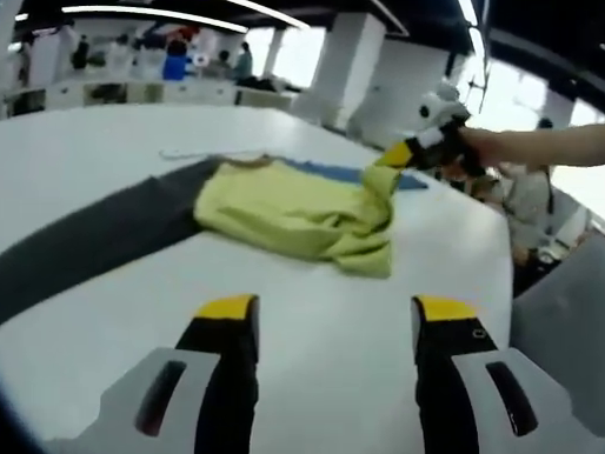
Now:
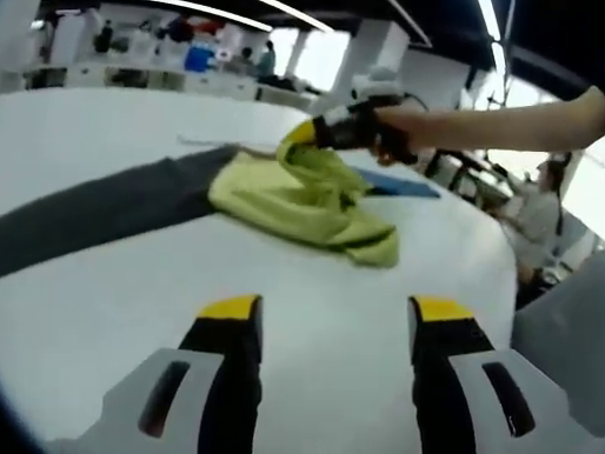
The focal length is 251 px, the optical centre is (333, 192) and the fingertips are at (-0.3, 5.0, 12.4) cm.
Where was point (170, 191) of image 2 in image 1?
[156, 212]
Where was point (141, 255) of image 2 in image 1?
[134, 284]
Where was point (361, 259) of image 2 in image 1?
[356, 268]
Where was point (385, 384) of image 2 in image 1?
[386, 388]
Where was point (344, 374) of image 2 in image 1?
[346, 382]
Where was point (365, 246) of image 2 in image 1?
[359, 255]
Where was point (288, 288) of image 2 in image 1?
[284, 304]
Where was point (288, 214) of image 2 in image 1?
[278, 227]
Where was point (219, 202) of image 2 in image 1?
[205, 221]
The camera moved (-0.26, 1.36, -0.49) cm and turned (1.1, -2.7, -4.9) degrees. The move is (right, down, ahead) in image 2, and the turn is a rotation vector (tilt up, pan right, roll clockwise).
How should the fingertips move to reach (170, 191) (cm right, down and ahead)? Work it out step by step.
In image 1: (156, 212)
Lens distortion: too large to triangulate
Depth ~ 25.3 cm
Right of the camera ~ -19.5 cm
Down from the camera ~ -0.2 cm
From the fingertips = (right, down, depth) - fingertips = (-19.5, -0.2, 25.3) - (-0.3, 5.0, 12.4) = (-19.2, -5.2, 12.9) cm
Would closing now pinch that exact spot? no
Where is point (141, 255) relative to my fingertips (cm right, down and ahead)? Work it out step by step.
In image 1: (134, 284)
Lens distortion: too large to triangulate
Depth ~ 16.2 cm
Right of the camera ~ -16.4 cm
Down from the camera ~ 5.4 cm
From the fingertips = (right, down, depth) - fingertips = (-16.4, 5.4, 16.2) - (-0.3, 5.0, 12.4) = (-16.1, 0.4, 3.8) cm
Would closing now pinch that exact spot? no
